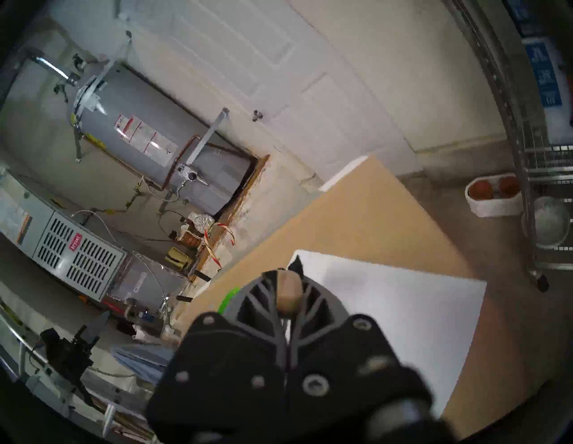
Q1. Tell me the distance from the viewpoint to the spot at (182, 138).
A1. 5.1 ft

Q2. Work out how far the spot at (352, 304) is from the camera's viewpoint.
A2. 0.8 ft

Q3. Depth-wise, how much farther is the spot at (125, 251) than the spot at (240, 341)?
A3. 3.9 ft

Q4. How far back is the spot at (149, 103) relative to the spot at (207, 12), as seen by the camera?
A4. 1.9 ft

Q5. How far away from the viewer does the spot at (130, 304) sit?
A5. 4.5 ft

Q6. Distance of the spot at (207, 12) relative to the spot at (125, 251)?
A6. 4.6 ft

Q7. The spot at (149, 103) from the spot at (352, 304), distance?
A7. 6.1 ft

